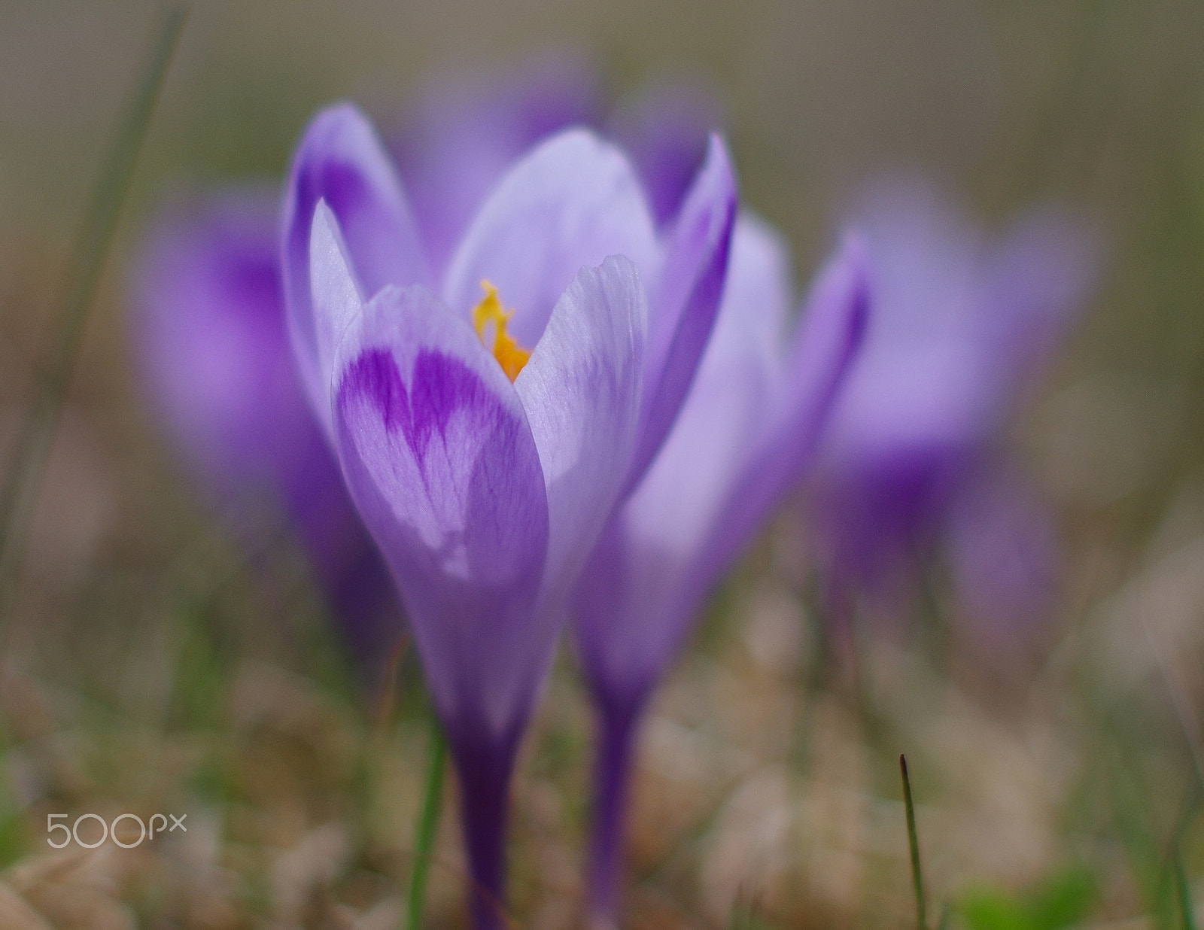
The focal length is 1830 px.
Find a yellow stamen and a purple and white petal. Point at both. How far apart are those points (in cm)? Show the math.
Yellow stamen: at (501, 336), depth ≈ 15.2 cm
Purple and white petal: at (447, 500), depth ≈ 13.6 cm
Difference across the image ≈ 1.4 cm
Depth difference = 15.2 - 13.6 = 1.6 cm
Total distance = √(difference across the image² + depth difference²) = √(1.4² + 1.6²) = 2.1 cm
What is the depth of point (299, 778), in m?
0.22
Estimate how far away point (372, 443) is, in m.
0.14
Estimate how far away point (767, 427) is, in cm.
16.1
